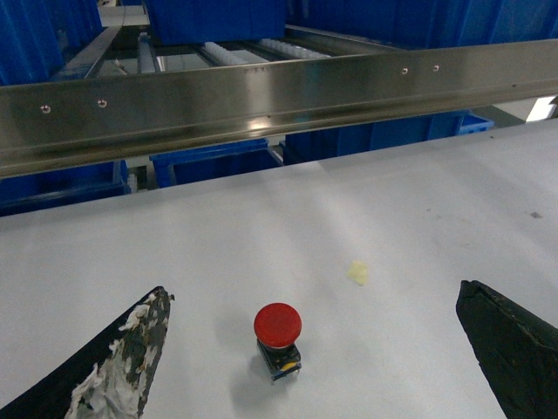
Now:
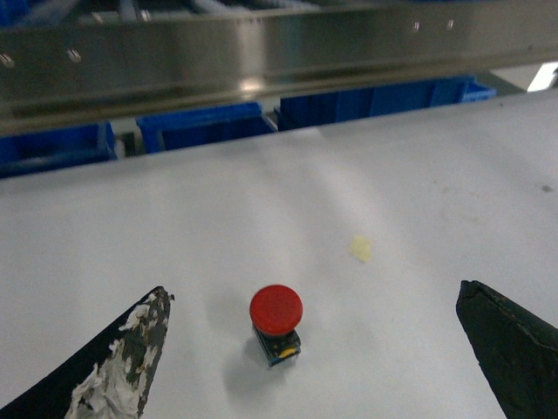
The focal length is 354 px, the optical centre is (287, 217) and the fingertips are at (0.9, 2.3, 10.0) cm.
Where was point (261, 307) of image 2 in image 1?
[264, 322]
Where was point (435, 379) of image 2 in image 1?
[429, 394]
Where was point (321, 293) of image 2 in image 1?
[321, 313]
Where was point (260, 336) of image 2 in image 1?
[263, 350]
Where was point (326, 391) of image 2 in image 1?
[326, 404]
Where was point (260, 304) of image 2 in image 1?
[263, 320]
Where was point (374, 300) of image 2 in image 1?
[371, 320]
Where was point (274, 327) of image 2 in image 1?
[275, 341]
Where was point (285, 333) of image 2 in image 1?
[286, 346]
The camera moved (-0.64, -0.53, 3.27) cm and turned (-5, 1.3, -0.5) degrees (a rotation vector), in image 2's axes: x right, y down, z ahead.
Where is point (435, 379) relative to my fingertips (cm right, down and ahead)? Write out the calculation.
Match in image 1: (429, 394)
Lens distortion: small
Corrected for the turn = (429, 394) rotated by (5, -1.3, 0.5) degrees = (413, 357)
Shift in x = 413 - 435 = -22 px
Pixels from centre = 413 - 287 = 126 px
Depth = (focal length * move right - pixels from centre * move ahead) / shift = (354 * (-0.64) - 126 * 3.27) / (-22) = (-226.56 - 412.02) / (-22) = -638.58 / (-22) = 29.0 cm
Right of the camera = (x - centre x) * depth / focal length = (435 - 287) * 29.0 / 354 = 12.1 cm
Down from the camera = (y - centre y) * depth / focal length = (379 - 217) * 29.0 / 354 = 13.3 cm
From the fingertips = (right, down, depth) - fingertips = (12.1, 13.3, 29.0) - (0.9, 2.3, 10.0) = (11.2, 11.0, 19.0) cm
Between the fingers? no
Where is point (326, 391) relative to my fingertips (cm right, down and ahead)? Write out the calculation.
Match in image 1: (326, 404)
Lens distortion: small
Corrected for the turn = (326, 404) rotated by (5, -1.3, 0.5) degrees = (315, 366)
Shift in y = 366 - 391 = -25 px
Pixels from centre = 366 - 217 = 149 px
Depth = (focal length * move down - pixels from centre * move ahead) / shift = (354 * (-0.53) - 149 * 3.27) / (-25) = (-187.62 - 487.23) / (-25) = -674.85 / (-25) = 27.0 cm
Right of the camera = (x - centre x) * depth / focal length = (326 - 287) * 27.0 / 354 = 3.0 cm
Down from the camera = (y - centre y) * depth / focal length = (391 - 217) * 27.0 / 354 = 13.3 cm
From the fingertips = (right, down, depth) - fingertips = (3.0, 13.3, 27.0) - (0.9, 2.3, 10.0) = (2.1, 11.0, 17.0) cm
Between the fingers? no
